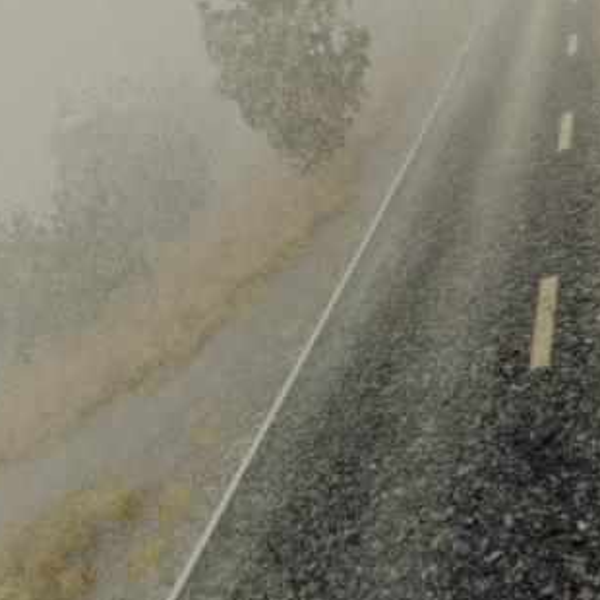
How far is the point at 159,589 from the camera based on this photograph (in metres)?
6.46

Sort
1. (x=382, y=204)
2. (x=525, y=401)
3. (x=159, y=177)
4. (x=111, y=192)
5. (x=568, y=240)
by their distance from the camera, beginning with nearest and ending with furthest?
(x=525, y=401)
(x=568, y=240)
(x=382, y=204)
(x=159, y=177)
(x=111, y=192)

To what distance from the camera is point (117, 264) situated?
67.2 feet

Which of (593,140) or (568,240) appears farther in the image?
(593,140)

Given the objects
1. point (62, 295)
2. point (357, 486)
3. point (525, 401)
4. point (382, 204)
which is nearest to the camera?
point (525, 401)

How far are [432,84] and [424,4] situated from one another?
25.6 meters

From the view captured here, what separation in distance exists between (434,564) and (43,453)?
11.9 metres

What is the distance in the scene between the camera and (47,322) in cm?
2140

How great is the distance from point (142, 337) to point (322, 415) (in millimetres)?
8868

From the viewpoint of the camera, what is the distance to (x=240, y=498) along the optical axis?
6.75 meters

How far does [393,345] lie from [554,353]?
7.33 feet

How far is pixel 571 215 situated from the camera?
24.7 ft

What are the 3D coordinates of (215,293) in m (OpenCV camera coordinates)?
(-1.91, -0.09, 13.99)

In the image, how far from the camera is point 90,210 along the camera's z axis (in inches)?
813

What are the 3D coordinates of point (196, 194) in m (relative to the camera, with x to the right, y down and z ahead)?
(-4.65, -4.54, 28.13)

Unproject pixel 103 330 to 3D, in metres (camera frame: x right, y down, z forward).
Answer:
(-6.11, 1.01, 19.02)

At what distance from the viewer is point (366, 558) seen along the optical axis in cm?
477

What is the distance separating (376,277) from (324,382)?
2475 millimetres

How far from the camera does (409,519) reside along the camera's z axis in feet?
16.0

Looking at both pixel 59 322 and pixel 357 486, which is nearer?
pixel 357 486

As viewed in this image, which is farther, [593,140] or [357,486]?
[593,140]

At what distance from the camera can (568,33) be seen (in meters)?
14.7

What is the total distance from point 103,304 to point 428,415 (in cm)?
1676
